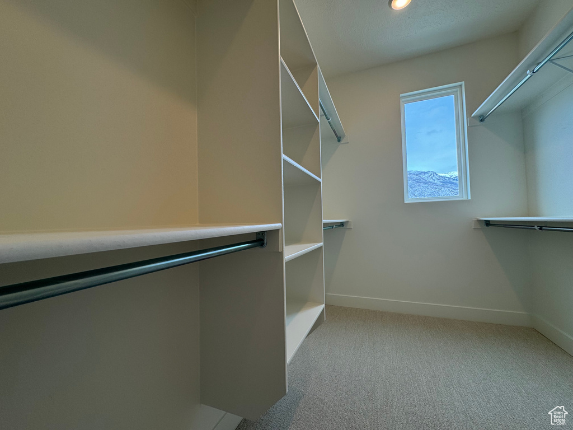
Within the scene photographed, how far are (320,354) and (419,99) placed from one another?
2644mm

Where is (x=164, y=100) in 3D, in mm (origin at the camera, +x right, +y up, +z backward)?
(-460, 431, -886)

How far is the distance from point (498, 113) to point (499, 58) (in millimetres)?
516

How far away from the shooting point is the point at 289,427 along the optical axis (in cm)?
113

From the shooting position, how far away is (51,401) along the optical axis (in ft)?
1.84

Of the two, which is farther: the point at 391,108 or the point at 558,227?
the point at 391,108

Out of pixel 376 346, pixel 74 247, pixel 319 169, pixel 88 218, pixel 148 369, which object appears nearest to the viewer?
pixel 74 247

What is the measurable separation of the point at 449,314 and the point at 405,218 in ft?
3.29

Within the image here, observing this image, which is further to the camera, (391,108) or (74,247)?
(391,108)

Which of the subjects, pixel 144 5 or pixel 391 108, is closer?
pixel 144 5

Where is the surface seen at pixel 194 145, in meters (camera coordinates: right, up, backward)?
(-0.40, 0.30, -1.01)

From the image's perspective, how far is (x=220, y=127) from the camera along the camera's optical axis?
99cm

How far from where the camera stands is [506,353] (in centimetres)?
168

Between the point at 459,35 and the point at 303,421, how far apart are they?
321 cm

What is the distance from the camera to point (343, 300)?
2629 mm

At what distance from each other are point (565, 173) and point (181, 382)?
8.76 feet

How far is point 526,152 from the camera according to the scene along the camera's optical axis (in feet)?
6.86

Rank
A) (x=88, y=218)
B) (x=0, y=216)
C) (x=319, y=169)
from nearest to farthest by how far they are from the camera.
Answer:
1. (x=0, y=216)
2. (x=88, y=218)
3. (x=319, y=169)

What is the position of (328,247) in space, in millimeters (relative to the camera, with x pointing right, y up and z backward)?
(479, -370, -2703)

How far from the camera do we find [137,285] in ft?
2.50

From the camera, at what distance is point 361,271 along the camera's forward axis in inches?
102

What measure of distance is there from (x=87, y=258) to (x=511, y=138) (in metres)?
3.10

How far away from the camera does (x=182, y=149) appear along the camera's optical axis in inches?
37.7
